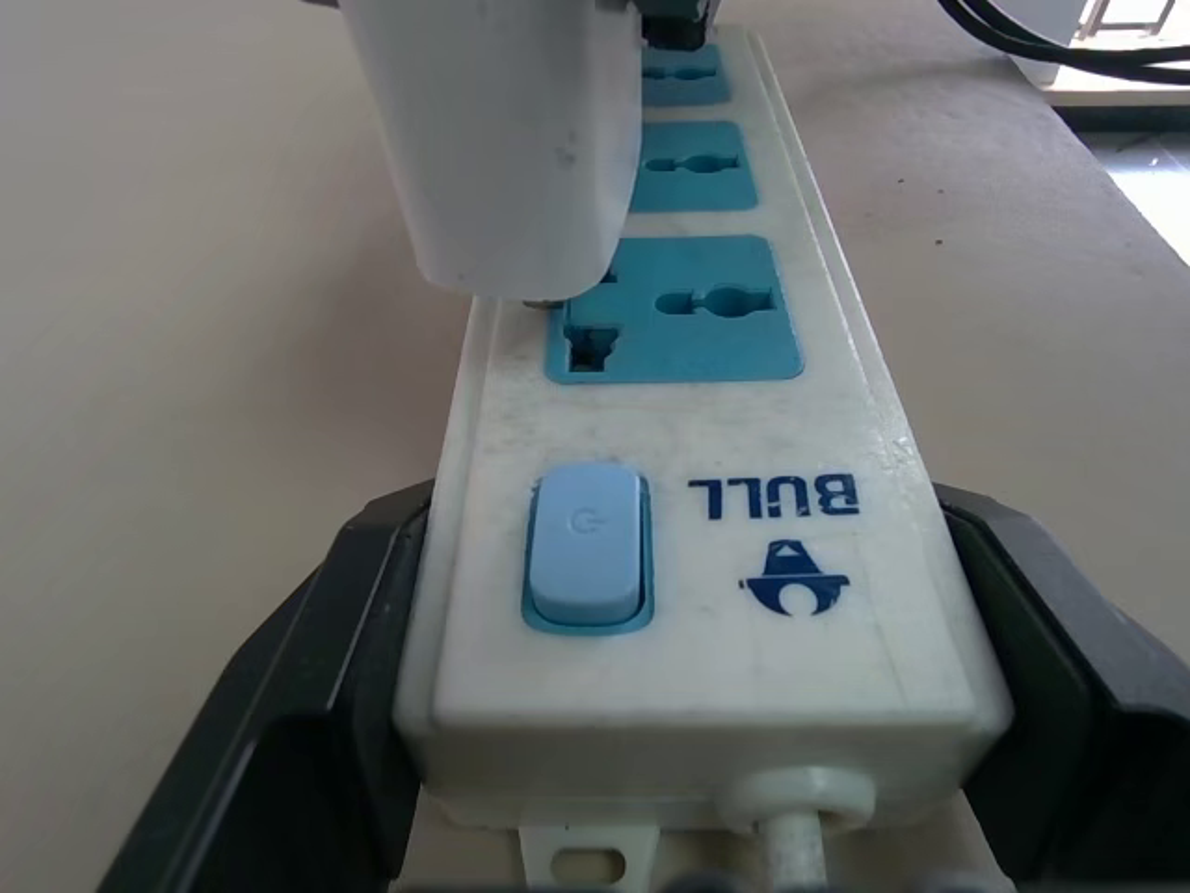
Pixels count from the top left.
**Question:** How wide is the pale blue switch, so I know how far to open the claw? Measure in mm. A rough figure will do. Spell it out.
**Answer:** Eleven millimetres

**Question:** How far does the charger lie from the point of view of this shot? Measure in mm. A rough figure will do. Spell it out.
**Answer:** Sixty-nine millimetres

